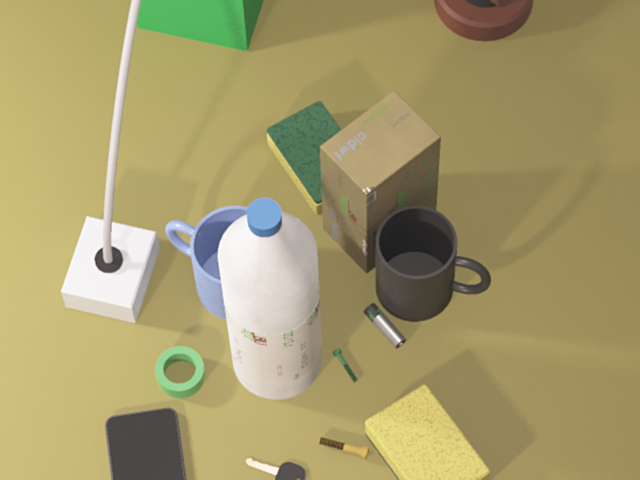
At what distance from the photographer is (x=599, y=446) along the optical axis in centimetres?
207.0

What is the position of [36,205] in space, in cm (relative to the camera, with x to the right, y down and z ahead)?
(-28.8, -3.5, 219.8)

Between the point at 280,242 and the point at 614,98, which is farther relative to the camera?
the point at 614,98

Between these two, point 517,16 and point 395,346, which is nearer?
point 395,346

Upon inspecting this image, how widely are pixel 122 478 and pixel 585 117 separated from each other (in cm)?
60.8

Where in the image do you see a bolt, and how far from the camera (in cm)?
[345,447], 206.4 cm

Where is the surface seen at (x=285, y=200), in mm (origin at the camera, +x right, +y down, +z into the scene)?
(-35, -40, 2195)

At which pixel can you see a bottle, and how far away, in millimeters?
[272, 301], 1895 millimeters

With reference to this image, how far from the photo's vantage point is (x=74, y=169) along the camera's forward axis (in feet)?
7.27

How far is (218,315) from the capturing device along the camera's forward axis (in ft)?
7.00

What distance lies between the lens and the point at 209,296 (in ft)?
6.90

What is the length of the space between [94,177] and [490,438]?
1.603 ft

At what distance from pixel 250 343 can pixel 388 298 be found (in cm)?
18.1

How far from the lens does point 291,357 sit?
6.607ft

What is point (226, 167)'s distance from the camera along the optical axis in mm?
2213

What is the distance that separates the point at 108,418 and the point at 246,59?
16.76 inches

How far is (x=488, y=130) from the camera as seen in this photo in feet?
7.30

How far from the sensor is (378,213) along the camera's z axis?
81.01 inches

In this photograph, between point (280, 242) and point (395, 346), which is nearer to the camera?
point (280, 242)
